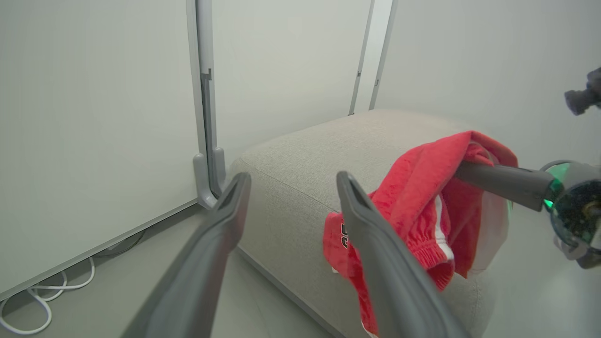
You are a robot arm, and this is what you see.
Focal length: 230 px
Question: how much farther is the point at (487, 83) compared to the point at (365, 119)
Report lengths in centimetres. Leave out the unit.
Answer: 24.0

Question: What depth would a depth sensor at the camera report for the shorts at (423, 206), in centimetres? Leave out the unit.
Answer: 15.7

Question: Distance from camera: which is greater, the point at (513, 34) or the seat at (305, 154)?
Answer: point at (513, 34)

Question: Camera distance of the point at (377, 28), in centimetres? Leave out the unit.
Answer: 130.7

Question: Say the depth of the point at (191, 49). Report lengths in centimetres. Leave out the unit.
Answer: 62.4

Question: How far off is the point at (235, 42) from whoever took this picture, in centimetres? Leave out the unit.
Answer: 71.8

